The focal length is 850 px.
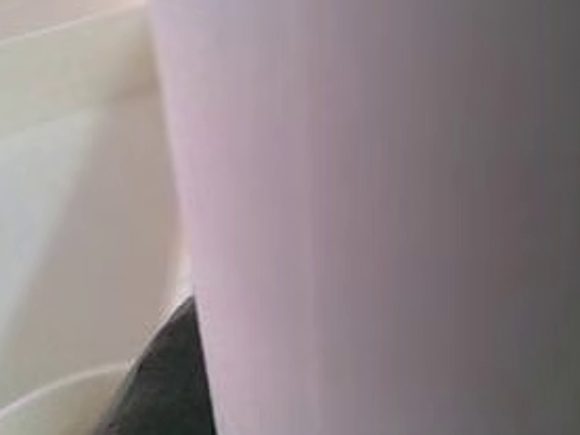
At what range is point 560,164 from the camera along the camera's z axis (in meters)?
0.046

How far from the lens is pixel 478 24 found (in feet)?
0.139

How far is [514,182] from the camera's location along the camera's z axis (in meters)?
0.047

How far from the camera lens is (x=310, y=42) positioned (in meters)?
0.047

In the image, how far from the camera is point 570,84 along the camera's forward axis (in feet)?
0.142

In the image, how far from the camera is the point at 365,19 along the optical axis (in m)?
0.044

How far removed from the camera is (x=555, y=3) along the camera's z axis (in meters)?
0.041
